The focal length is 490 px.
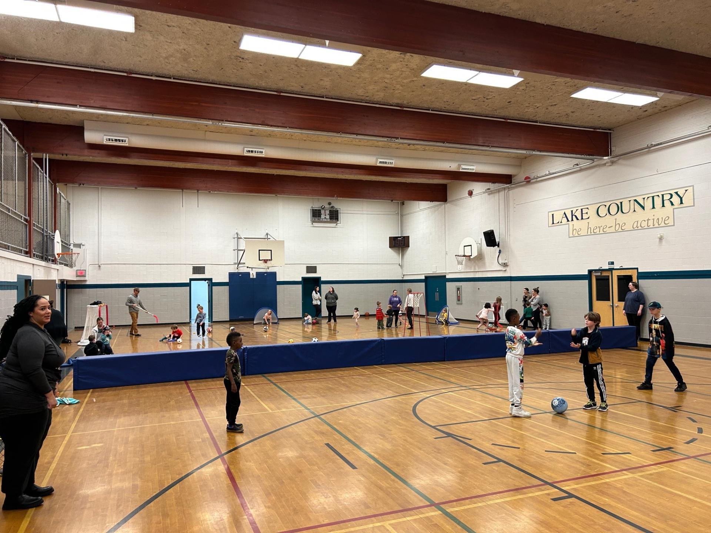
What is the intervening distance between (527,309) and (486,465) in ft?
48.0

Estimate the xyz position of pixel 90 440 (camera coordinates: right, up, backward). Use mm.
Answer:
(-3467, -2276, -6434)

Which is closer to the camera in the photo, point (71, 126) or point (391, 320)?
point (71, 126)

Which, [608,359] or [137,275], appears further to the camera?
[137,275]

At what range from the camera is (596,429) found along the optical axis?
654 centimetres

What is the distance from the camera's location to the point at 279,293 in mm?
26766

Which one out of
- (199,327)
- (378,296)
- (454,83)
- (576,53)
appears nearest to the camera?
(576,53)

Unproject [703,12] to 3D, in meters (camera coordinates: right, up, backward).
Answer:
(6.08, 4.43, -8.60)

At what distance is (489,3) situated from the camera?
806 centimetres

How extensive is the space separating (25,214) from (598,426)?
14995mm

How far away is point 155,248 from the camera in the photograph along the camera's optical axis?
2438cm

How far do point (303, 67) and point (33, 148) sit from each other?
9.21 meters

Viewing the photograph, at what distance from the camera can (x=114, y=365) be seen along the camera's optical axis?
9.90 metres

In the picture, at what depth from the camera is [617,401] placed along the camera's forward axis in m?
8.12

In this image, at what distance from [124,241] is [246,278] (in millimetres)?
6093

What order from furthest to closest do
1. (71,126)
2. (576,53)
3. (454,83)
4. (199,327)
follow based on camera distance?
(199,327)
(71,126)
(454,83)
(576,53)

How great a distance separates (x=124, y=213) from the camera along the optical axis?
23875 millimetres

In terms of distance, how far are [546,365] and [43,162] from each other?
1812 cm

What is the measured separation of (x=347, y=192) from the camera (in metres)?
23.8

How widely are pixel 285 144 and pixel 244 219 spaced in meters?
10.5

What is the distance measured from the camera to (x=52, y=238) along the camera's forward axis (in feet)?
57.8

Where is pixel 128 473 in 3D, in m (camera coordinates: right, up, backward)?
(-2.41, -2.20, -5.22)

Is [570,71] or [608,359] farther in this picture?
[608,359]
